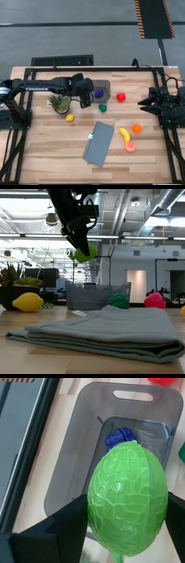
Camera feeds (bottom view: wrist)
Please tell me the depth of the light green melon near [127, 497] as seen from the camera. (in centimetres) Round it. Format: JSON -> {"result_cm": 8}
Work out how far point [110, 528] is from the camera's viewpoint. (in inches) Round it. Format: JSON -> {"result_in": 3}
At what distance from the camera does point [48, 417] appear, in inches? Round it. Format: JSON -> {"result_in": 14}
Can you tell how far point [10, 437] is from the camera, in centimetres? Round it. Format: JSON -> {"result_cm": 163}
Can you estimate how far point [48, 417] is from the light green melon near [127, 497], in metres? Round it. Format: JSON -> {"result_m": 0.32}
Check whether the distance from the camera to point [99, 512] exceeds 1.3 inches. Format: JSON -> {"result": true}
